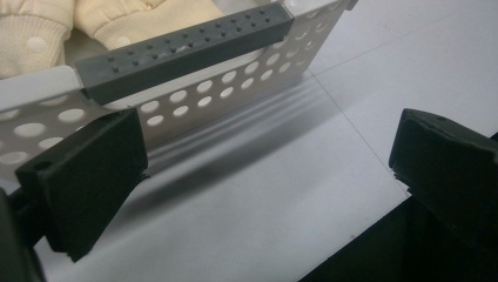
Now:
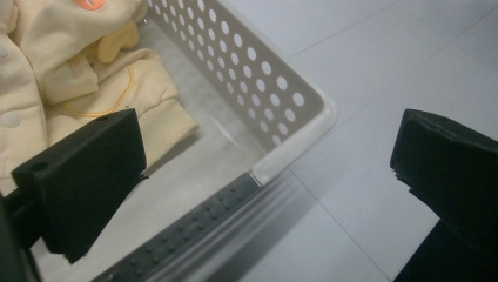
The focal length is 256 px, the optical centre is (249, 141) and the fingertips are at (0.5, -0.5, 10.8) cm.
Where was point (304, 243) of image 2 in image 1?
[322, 145]
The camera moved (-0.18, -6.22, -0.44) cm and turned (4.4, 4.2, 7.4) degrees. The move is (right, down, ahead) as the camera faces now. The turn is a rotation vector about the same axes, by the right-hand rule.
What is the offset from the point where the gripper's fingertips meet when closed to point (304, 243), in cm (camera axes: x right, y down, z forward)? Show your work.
In image 1: (322, 145)
Lens distortion: small
Corrected for the turn = (322, 145) rotated by (-4.4, -4.2, -7.4) degrees = (303, 156)
Parallax in y = 156 − 243 = -87 px
Pixels from centre = 156 − 141 = 15 px
Depth = (focal length × move down − pixels from centre × move ahead) ÷ parallax = (256 × (-6.22) − 15 × (-0.44)) ÷ (-87) = (-1592.32 − (-6.6)) ÷ (-87) = -1585.72 ÷ (-87) = 18.2 cm
Right of the camera = (x − centre x) × depth ÷ focal length = (304 − 249) × 18.2 ÷ 256 = 3.9 cm
Down from the camera = (y − centre y) × depth ÷ focal length = (243 − 141) × 18.2 ÷ 256 = 7.3 cm
From the fingertips = (right, down, depth) − fingertips = (3.9, 7.3, 18.2) − (0.5, -0.5, 10.8) = (3.4, 7.8, 7.4) cm
Between the fingers? no
